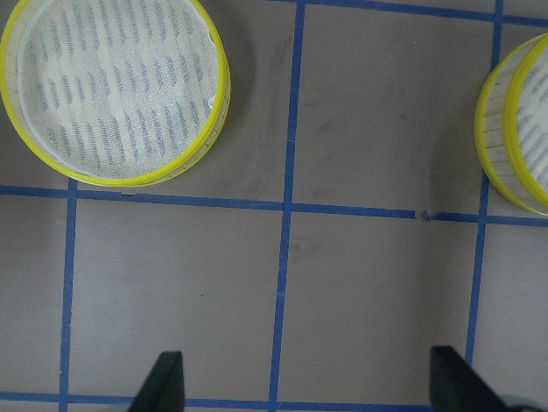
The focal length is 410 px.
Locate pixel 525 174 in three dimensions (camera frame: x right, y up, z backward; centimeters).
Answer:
(26.3, 3.3, -42.5)

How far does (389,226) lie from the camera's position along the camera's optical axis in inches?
19.13

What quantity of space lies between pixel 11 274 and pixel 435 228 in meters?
0.49

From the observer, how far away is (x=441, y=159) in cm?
48.5

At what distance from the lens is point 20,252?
45.9cm

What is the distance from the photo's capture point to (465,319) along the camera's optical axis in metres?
0.50

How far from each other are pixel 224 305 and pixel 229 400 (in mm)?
115

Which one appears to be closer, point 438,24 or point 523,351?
point 438,24

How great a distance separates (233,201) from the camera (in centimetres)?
47.1

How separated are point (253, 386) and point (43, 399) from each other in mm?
246

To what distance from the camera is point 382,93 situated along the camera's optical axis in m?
0.48

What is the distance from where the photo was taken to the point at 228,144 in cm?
46.7

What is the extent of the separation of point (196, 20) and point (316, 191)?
223mm

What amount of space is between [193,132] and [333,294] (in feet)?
0.81

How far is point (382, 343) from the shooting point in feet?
1.62

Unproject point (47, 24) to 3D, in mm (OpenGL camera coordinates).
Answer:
(-229, 183, -410)

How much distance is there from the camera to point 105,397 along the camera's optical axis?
476mm

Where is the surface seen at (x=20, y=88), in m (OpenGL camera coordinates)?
(-0.252, 0.116, -0.402)

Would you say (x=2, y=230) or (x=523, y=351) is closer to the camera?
(x=2, y=230)

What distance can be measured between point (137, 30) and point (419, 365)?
1.645 feet
